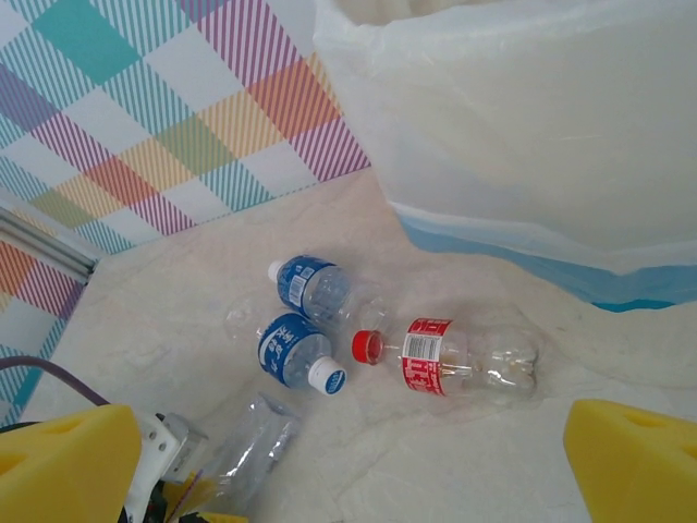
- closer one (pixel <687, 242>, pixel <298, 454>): Pixel <687, 242>
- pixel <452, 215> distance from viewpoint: 17.3 cm
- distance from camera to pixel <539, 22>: 9.5 cm
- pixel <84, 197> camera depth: 73.9 cm
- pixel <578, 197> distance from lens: 12.5 cm
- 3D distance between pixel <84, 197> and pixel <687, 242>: 83.3 cm
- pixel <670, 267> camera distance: 13.5 cm
